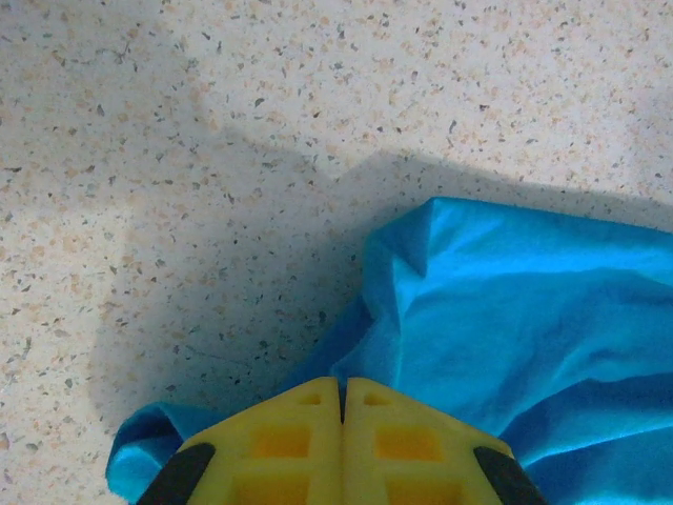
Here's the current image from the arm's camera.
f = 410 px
1. So how far away from us is point 101,460 in this picture? Report lengths in metres. Answer in JSON.
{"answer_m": 0.155}
2. For this image, determine the depth of point 155,362. Report lengths in metres. Answer in JSON.
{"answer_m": 0.158}
3. Is it more than 0.08 metres from the camera to point 351,119? Answer in JSON.
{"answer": true}
4. How far is point 136,105 from where the picture was taken? Report lengths in metres. Answer in JSON.
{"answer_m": 0.152}
5. Depth ordering question: point 13,236 in front of point 584,165 relative to the camera? Answer in JSON.
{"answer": true}
6. What depth would a depth sensor at the camera report for point 294,259? Report lengths in metres. Answer in JSON.
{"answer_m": 0.169}
